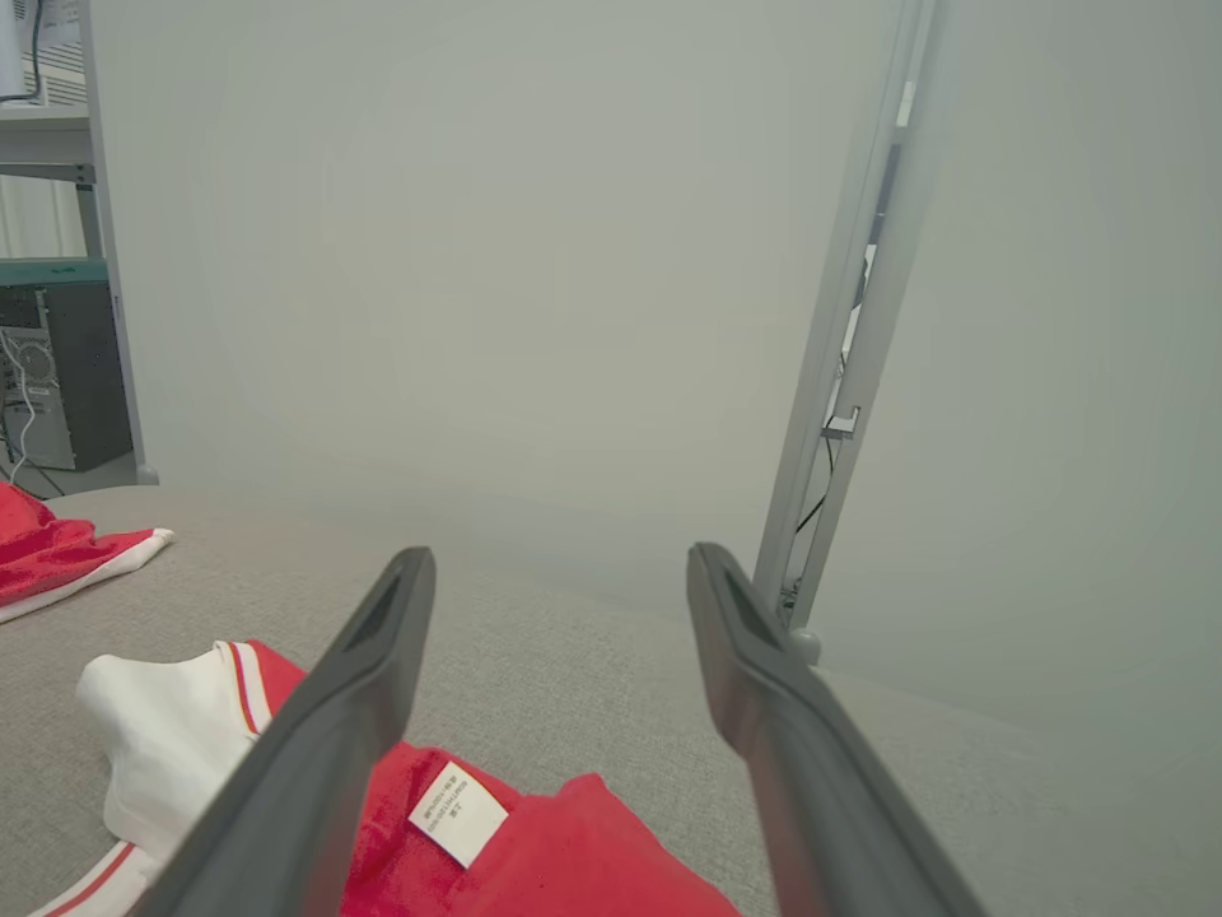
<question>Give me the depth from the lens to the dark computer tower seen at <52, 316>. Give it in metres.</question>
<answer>1.293 metres</answer>
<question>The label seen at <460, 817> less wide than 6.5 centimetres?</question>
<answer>yes</answer>
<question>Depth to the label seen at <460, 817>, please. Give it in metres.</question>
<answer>0.221 metres</answer>
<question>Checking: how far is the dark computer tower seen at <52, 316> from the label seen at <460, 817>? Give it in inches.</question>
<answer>61.6 inches</answer>
